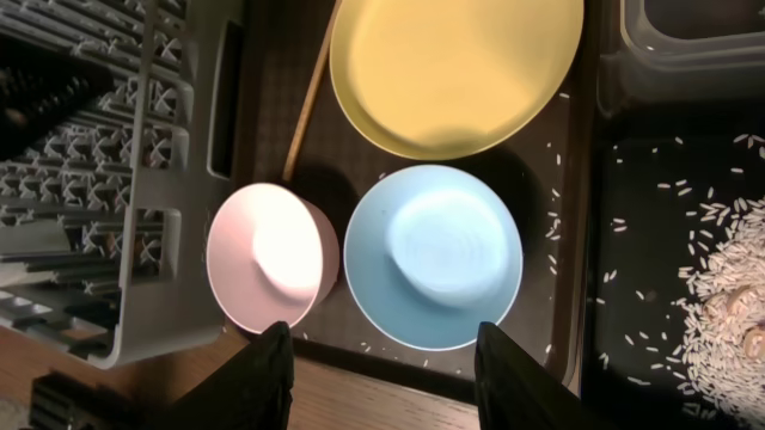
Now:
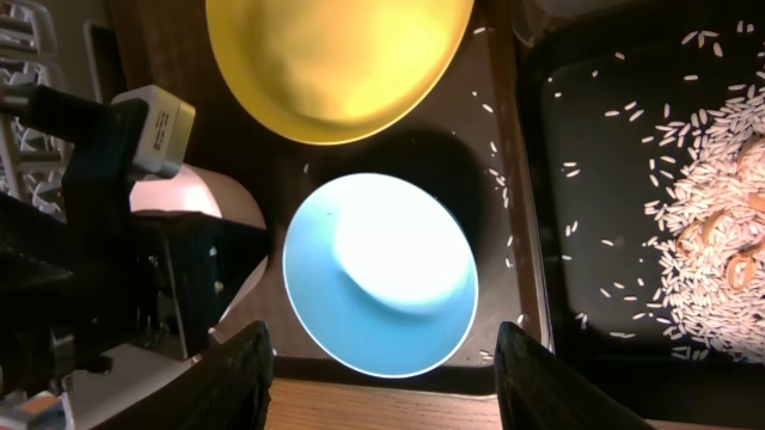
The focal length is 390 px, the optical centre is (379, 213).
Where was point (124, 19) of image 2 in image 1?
[253, 21]
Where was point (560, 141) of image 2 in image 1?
[614, 200]
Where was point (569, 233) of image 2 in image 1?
[607, 280]
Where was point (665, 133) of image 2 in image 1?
[707, 211]
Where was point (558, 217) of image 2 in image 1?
[600, 264]
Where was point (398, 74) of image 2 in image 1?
[485, 116]
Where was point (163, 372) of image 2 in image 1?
[196, 331]
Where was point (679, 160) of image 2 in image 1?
[716, 236]
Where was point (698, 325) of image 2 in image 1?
[711, 386]
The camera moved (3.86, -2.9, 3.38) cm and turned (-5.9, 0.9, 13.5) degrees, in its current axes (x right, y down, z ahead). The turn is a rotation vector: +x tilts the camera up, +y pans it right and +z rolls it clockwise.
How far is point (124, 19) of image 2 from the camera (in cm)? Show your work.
In image 1: (253, 21)
Lens distortion: small
Corrected for the turn = (253, 21) rotated by (5.9, -0.9, -13.5) degrees = (190, 6)
Parallax in x = 190 − 124 = 66 px
Pixels from centre = 190 − 379 = -189 px
Depth = (focal length × move right − pixels from centre × move ahead) ÷ parallax = (390 × 3.86 − (-189) × 3.38) ÷ 66 = (1505.4 − (-638.82)) ÷ 66 = 2144.22 ÷ 66 = 32.5 cm
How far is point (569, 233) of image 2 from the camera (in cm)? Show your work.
In image 1: (607, 280)
Lens distortion: small
Corrected for the turn = (607, 280) rotated by (5.9, -0.9, -13.5) degrees = (602, 186)
Parallax in y = 186 − 233 = -47 px
Pixels from centre = 186 − 213 = -27 px
Depth = (focal length × move down − pixels from centre × move ahead) ÷ parallax = (390 × (-2.9) − (-27) × 3.38) ÷ (-47) = (-1131 − (-91.26)) ÷ (-47) = -1039.74 ÷ (-47) = 22.1 cm
